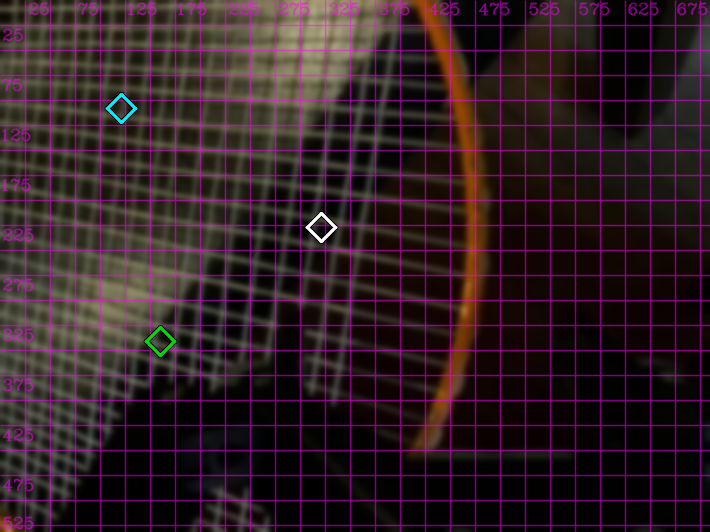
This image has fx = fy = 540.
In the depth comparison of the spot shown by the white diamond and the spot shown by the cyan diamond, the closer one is the spot shown by the white diamond.
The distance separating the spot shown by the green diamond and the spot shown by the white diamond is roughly 0.091 m.
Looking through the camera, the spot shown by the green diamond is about 0.228 m away.
